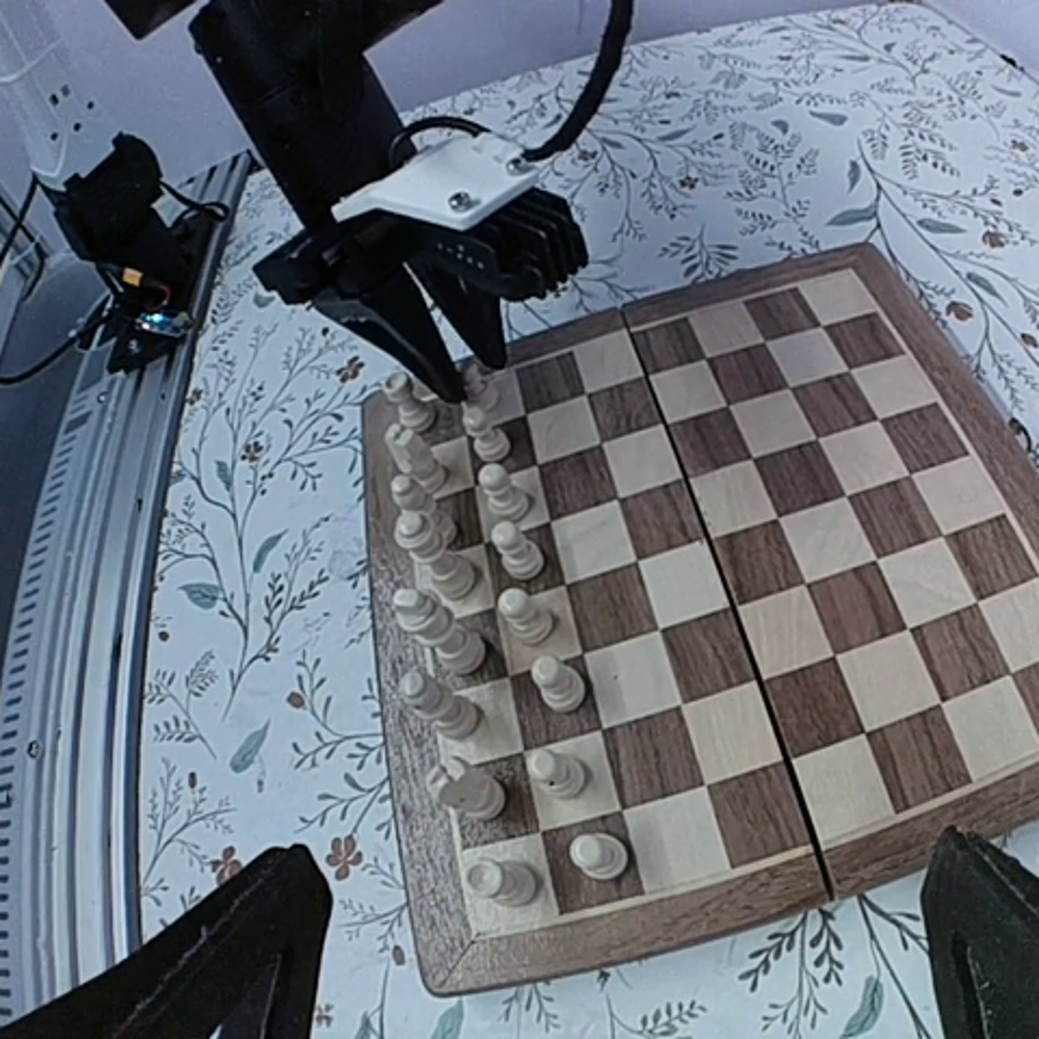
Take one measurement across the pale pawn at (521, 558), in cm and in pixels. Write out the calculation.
True size ~ 2.6 cm
Edge pixels: (493, 530), (538, 575)
Size in pixels = sqrt((538 - 493)**2 + (575 - 530)**2) = 64 px
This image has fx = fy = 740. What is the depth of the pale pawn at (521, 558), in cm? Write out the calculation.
Distance from the camera = focal length * true size / size in pixels = 740 * 2.6 / 64 = 30.1 cm
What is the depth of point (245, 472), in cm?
39.5
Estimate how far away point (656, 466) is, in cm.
31.0
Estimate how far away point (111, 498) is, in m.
0.411
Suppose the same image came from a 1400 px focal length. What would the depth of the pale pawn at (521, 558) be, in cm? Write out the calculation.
Distance from the camera = focal length * true size / size in pixels = 1400 * 2.6 / 64 = 56.9 cm
